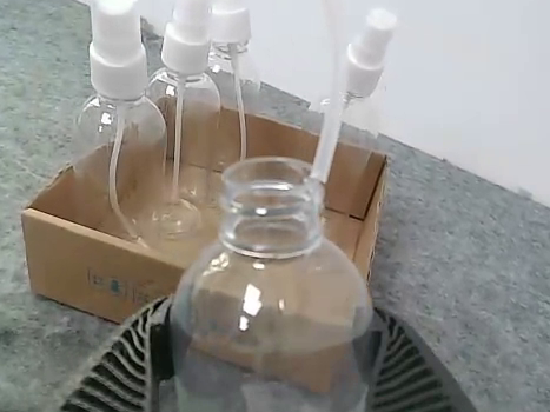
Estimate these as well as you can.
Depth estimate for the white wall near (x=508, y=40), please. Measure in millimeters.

386

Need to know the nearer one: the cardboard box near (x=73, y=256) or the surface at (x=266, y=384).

surface at (x=266, y=384)

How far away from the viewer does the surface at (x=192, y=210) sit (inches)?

12.5

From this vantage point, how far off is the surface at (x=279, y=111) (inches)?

18.9

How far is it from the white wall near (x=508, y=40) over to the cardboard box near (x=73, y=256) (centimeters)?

32.9

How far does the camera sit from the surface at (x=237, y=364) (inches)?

4.5

